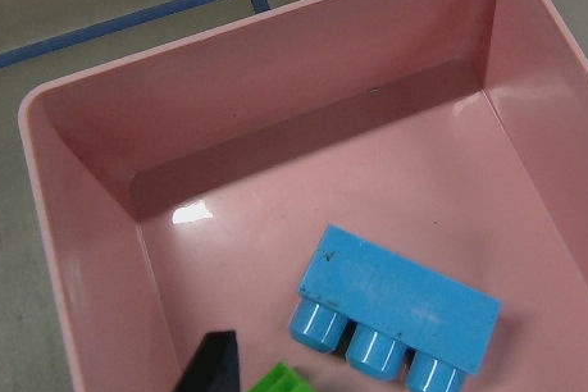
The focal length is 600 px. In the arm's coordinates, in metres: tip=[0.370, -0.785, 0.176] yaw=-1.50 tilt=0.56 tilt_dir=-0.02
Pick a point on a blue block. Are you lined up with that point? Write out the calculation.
Blue block: pixel (402, 306)
Going straight down, the gripper lands at: (385, 372)
Gap right in the picture ≈ 0.009 m
Gap up in the picture ≈ 0.029 m
Picture right, in the arm's axes = (cos(yaw), sin(yaw)) = (cos(-1.50), sin(-1.50)) = (0.071, -0.997)
Picture up, in the arm's axes = (-sin(yaw), cos(yaw)) = (0.997, 0.071)
Move = gap right × picture right + gap up × picture up = 0.009 × (0.071, -0.997) + 0.029 × (0.997, 0.071) = (0.030, -0.007) m
Goal = tip + move = (0.370, -0.785) + (0.030, -0.007) = (0.400, -0.792) m
Length of the move = √(0.030² + (-0.007)²) = 0.031 m
Lined up (within 0.02 m)? 0.031 ≥ 0.02, so no
